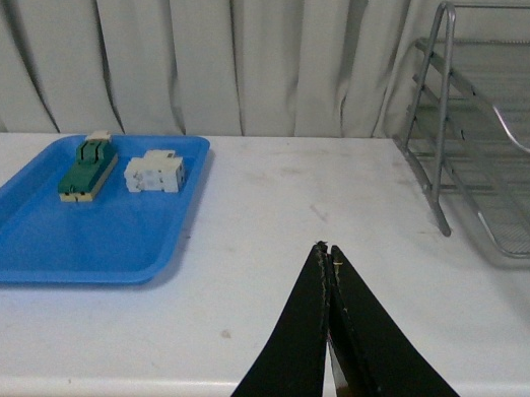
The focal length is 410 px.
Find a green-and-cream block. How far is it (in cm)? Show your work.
Position in the image: (88, 169)
Opposite edges: (74, 160), (105, 179)
Apparent size = √((105 − 74)² + (179 − 160)²) = 36 px
Actual size ≈ 5.5 cm
Depth = focal length × actual size ÷ apparent size = 410 × 5.5 ÷ 36 = 62.6 cm
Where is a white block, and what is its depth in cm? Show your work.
Position in the image: (154, 174)
Opposite edges: (125, 171), (184, 171)
Apparent size = 184 − 125 = 59 px
Actual size ≈ 8.1 cm
Depth = focal length × actual size ÷ apparent size = 410 × 8.1 ÷ 59 = 56.3 cm
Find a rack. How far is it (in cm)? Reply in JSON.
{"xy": [508, 128], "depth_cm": 39.2}
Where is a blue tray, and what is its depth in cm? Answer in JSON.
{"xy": [20, 244], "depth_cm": 48.9}
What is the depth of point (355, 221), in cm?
53.8
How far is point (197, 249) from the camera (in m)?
0.49
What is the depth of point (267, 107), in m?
0.71
